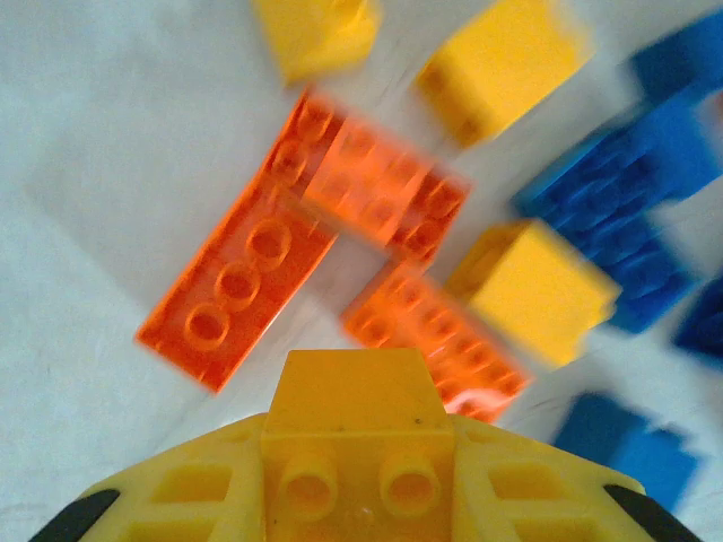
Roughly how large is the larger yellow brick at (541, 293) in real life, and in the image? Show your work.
Physical span ≈ 4.8 cm
Edge pixels: (476, 242), (588, 330)
Span in pixels = √((588 − 476)² + (330 − 242)²) = 142 px
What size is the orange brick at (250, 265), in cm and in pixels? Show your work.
Physical span ≈ 6.2 cm
Edge pixels: (176, 365), (295, 207)
Span in pixels = √((295 − 176)² + (365 − 207)²) = 198 px
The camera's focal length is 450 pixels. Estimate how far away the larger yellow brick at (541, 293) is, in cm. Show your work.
Distance from the camera = focal length × physical span ÷ span in pixels = 450 × 4.8 ÷ 142 = 15.2 cm
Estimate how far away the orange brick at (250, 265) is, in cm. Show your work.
Distance from the camera = focal length × physical span ÷ span in pixels = 450 × 6.2 ÷ 198 = 14.1 cm
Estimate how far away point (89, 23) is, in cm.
14.7
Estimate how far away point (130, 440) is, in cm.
15.9
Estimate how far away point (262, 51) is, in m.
0.154
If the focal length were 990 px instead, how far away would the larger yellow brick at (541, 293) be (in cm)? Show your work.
Distance from the camera = focal length × physical span ÷ span in pixels = 990 × 4.8 ÷ 142 = 33.5 cm
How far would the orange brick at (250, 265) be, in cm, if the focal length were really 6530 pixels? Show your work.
Distance from the camera = focal length × physical span ÷ span in pixels = 6530 × 6.2 ÷ 198 = 204.5 cm
